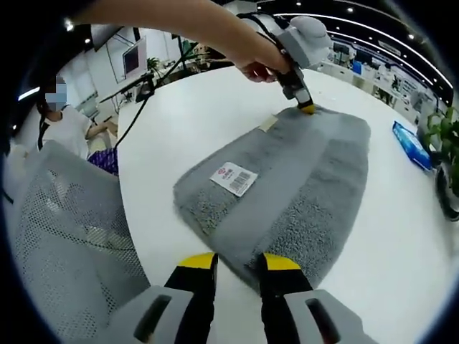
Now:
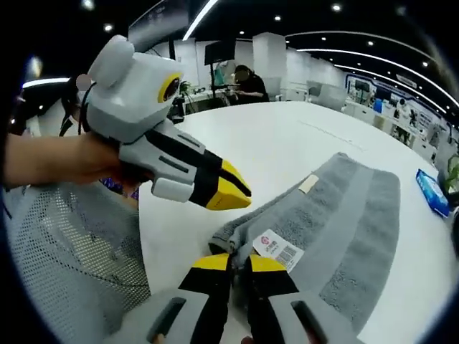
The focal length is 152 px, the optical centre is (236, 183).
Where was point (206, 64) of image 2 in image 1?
[173, 37]
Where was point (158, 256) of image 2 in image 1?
[139, 208]
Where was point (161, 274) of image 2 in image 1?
[141, 223]
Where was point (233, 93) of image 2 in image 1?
[204, 62]
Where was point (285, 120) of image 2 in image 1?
hidden
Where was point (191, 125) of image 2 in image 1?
[162, 96]
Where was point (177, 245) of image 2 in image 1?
[153, 195]
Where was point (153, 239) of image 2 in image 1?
[133, 196]
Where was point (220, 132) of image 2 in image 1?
[189, 96]
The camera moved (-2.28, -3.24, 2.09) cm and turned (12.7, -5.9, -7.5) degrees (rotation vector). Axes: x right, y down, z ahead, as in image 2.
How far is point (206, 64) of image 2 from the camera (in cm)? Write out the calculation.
Same point in image 1: (173, 37)
Lens distortion: too large to triangulate
Depth ~ 154.1 cm
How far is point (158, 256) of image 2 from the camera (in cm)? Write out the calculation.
Same point in image 1: (139, 208)
Lens distortion: too large to triangulate
Depth ~ 15.1 cm
